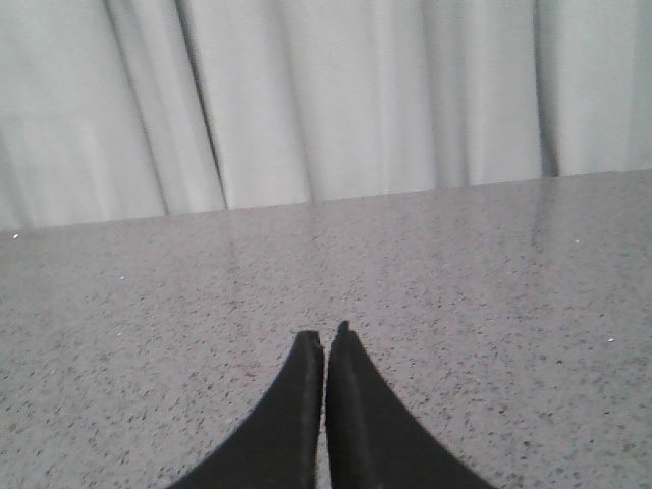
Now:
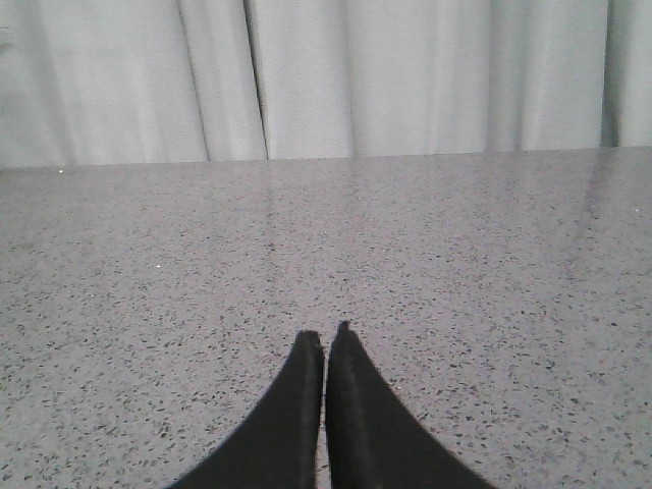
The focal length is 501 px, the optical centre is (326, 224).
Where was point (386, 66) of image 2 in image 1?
[336, 114]
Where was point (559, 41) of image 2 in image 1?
[494, 83]
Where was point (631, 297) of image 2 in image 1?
[573, 331]
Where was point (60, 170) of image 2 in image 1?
[15, 235]
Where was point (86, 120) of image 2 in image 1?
[39, 183]
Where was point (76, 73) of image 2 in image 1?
[27, 138]
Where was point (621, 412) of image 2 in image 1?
[569, 449]
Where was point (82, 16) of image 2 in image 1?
[30, 82]
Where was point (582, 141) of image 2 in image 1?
[524, 173]
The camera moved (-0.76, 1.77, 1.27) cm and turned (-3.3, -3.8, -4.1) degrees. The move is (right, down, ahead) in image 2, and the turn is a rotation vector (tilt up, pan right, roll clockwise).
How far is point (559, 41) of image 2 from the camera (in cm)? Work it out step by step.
Match in image 1: (494, 83)
Lens distortion: small
Corrected for the turn = (494, 83) rotated by (3.3, 3.8, 4.1) degrees = (546, 61)
Parallax in y = 61 - 41 = 20 px
Pixels from centre = 61 - 224 = -163 px
Depth = (focal length × move down - pixels from centre × move ahead) / parallax = (501 × 1.77 - (-163) × 1.27) / 20 = (886.77 - (-207.01)) / 20 = 1093.78 / 20 = 54.7 cm
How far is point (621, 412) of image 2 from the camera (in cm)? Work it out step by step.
Match in image 1: (569, 449)
Lens distortion: small
Corrected for the turn = (569, 449) rotated by (3.3, 3.8, 4.1) degrees = (589, 440)
Parallax in x = 589 - 621 = -32 px
Pixels from centre = 589 - 326 = 263 px
Depth = (focal length × move right - pixels from centre × move ahead) / parallax = (501 × (-0.76) - 263 × 1.27) / (-32) = (-380.76 - 334.01) / (-32) = -714.77 / (-32) = 22.3 cm
